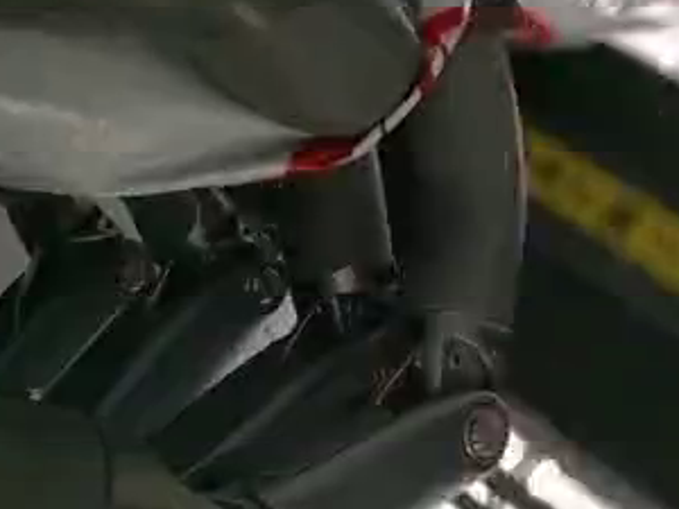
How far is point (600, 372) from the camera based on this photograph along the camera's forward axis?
30.3 cm

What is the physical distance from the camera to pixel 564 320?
0.31 m

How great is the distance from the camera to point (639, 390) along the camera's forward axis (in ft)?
0.97

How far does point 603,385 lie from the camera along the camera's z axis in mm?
301

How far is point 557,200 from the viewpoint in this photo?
1.101 feet

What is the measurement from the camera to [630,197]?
0.33 metres
